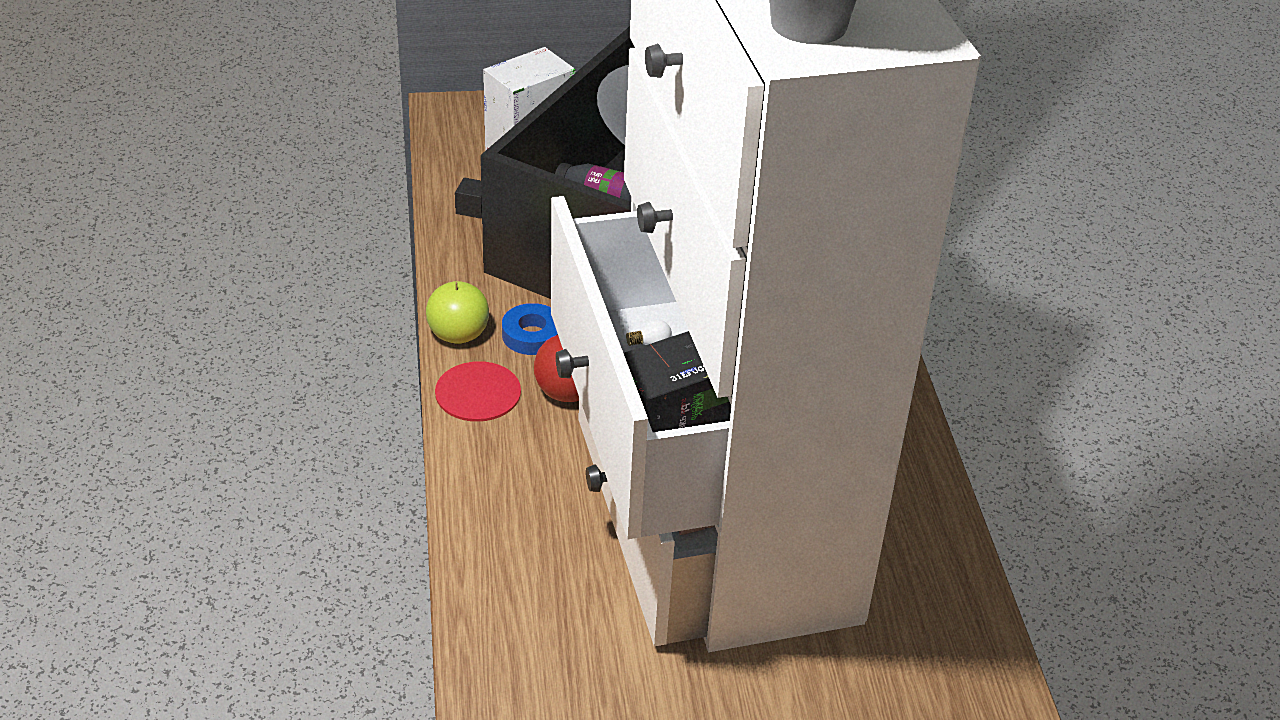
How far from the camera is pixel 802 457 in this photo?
56.87 inches

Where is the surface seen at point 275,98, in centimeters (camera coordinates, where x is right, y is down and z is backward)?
(-85.8, -61.5, -393.8)

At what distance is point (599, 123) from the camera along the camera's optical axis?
212.2 centimetres

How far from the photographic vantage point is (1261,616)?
285.9 centimetres

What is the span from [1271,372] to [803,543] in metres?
2.14

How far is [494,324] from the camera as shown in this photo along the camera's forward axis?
1.94 m

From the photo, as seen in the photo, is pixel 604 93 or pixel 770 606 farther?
pixel 604 93

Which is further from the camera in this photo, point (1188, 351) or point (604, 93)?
point (1188, 351)

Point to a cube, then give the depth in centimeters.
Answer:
(469,198), 207.7 centimeters

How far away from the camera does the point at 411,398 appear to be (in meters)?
3.18

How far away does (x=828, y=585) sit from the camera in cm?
157.2

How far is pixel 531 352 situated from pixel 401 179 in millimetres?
1899

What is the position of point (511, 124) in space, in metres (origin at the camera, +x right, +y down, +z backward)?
(-0.157, -0.288, -2.050)

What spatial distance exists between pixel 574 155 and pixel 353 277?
4.763 ft

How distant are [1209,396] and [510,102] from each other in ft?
5.99

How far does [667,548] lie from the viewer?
4.905ft

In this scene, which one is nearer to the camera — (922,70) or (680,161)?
(922,70)

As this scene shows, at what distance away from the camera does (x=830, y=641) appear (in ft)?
5.28

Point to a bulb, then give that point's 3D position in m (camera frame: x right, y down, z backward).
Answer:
(649, 333), at (0.009, -0.026, -1.649)
